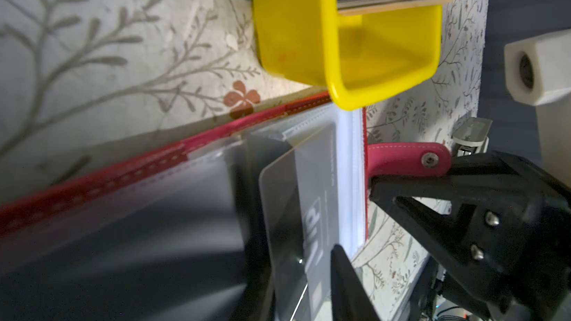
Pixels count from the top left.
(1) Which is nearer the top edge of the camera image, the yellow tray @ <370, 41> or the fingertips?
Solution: The yellow tray @ <370, 41> is nearer the top of the camera image than the fingertips.
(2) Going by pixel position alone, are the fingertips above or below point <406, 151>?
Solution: In the shot, the fingertips are below point <406, 151>.
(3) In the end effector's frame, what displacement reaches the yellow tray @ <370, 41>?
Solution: About 4 cm to the right, 7 cm up and 8 cm forward.
